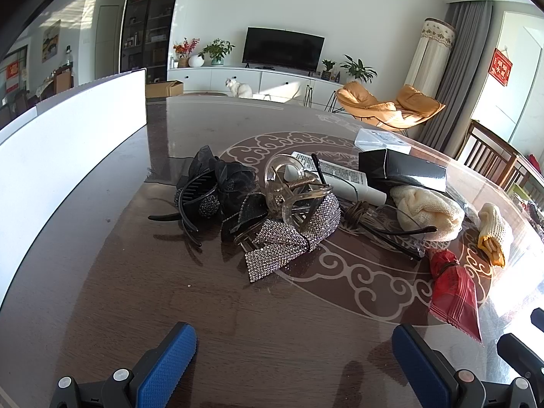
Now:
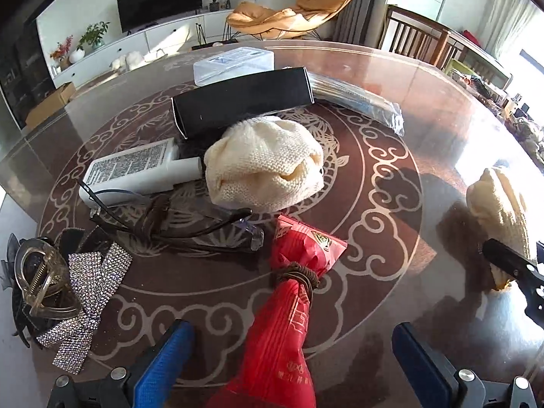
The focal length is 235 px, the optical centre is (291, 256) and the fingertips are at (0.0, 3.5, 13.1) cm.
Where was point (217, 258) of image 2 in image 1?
[392, 254]
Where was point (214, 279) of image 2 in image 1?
[391, 264]
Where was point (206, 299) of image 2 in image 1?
[390, 272]
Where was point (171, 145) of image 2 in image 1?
[365, 176]
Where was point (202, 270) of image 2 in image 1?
[387, 255]
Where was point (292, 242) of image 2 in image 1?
[449, 255]
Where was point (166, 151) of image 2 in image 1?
[363, 178]
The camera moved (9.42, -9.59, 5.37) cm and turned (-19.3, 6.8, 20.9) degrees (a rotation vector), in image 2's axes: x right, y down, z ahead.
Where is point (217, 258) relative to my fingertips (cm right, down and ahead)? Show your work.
Match in image 1: (392, 254)
Lens distortion: too large to triangulate
Depth by eye: about 13.2 cm
Right of the camera = (x - centre x) * depth / focal length = (217 - 291) * 13.2 / 235 = -4.2 cm
Down from the camera = (y - centre y) * depth / focal length = (258 - 256) * 13.2 / 235 = 0.1 cm
Offset = (right, down, depth) - fingertips = (-4.2, 0.1, 13.2) - (0.0, 3.5, 13.1) = (-4.2, -3.4, 0.1) cm
Would the fingertips close on that exact spot? no
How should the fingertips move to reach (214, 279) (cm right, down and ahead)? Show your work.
Match in image 1: (391, 264)
Lens distortion: too large to triangulate
Depth by eye: about 12.7 cm
Right of the camera = (x - centre x) * depth / focal length = (214 - 291) * 12.7 / 235 = -4.2 cm
Down from the camera = (y - centre y) * depth / focal length = (279 - 256) * 12.7 / 235 = 1.2 cm
Offset = (right, down, depth) - fingertips = (-4.2, 1.2, 12.7) - (0.0, 3.5, 13.1) = (-4.2, -2.3, -0.4) cm
Would the fingertips close on that exact spot? no
